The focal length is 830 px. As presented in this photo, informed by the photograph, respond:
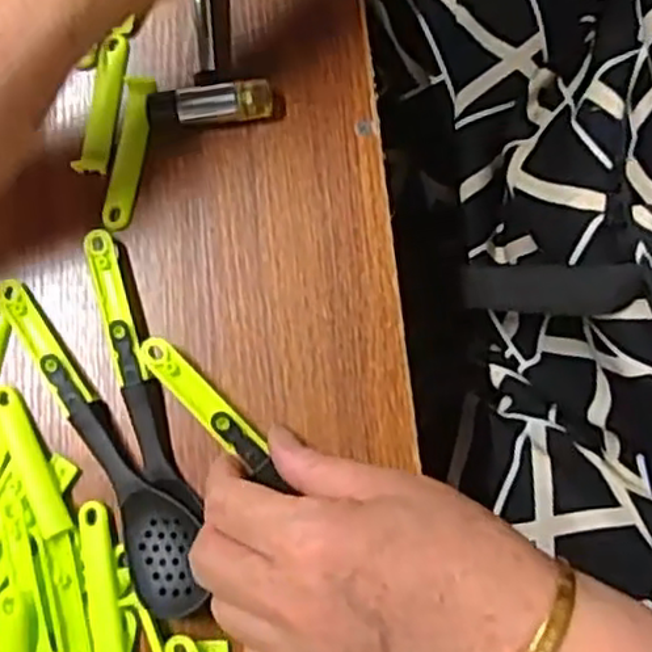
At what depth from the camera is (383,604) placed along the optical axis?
30.2cm

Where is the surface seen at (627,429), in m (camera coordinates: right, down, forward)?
(0.147, 0.050, 0.437)

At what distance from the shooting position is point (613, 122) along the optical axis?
1.392ft

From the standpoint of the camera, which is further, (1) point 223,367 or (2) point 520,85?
(2) point 520,85

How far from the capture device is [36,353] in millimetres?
386

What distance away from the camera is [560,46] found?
0.489 metres

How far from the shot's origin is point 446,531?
31.2 cm

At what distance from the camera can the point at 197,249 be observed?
40.3cm

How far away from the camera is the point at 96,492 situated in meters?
0.384

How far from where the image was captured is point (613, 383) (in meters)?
0.423

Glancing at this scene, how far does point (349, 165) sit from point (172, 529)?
0.191 m

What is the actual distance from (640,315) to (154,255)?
0.756 ft

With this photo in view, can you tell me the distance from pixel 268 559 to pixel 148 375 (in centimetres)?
10.9

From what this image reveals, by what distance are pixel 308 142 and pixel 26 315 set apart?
16.3cm

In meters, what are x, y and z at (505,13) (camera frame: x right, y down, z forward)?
(0.105, -0.187, 0.502)

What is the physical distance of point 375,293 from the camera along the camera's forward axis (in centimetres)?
39.5

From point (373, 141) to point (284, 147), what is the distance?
0.044 m

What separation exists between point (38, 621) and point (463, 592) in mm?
193

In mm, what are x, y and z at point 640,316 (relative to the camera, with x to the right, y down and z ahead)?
(142, -5, 400)
